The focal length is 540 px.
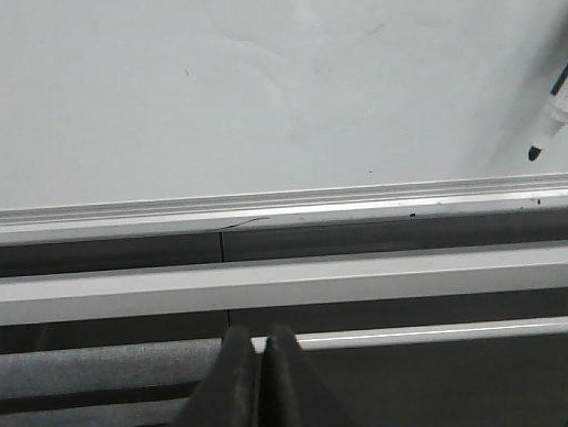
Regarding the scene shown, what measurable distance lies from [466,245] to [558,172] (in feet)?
0.20

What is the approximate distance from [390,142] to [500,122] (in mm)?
51

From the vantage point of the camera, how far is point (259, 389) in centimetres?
10.4

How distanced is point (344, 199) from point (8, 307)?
192 millimetres

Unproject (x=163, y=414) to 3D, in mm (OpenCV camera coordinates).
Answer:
(-79, 131, 354)

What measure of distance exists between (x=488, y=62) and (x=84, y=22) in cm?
17.2

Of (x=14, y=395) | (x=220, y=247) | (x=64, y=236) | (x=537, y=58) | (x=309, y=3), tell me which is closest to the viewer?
(x=309, y=3)

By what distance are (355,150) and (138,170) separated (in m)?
0.10

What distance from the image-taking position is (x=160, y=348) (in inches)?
12.94

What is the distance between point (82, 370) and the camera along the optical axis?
32.9 centimetres

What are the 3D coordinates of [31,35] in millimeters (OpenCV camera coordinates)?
(-103, -72, 218)

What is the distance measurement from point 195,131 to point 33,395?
0.689 ft

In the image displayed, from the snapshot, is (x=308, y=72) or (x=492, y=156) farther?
(x=492, y=156)

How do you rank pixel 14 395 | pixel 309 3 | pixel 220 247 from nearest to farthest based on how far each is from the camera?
pixel 309 3, pixel 220 247, pixel 14 395

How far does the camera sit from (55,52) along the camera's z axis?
0.22 metres

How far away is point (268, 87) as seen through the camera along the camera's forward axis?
0.24 meters

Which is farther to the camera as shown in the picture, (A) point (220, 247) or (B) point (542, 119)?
(A) point (220, 247)

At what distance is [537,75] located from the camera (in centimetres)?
24.8

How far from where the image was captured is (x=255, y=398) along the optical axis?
10.1 cm

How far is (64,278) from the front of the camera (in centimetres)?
29.9

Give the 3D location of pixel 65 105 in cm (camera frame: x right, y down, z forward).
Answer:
(-9.6, -4.8, 23.5)

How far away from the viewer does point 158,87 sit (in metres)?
0.23

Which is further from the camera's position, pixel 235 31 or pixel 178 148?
pixel 178 148
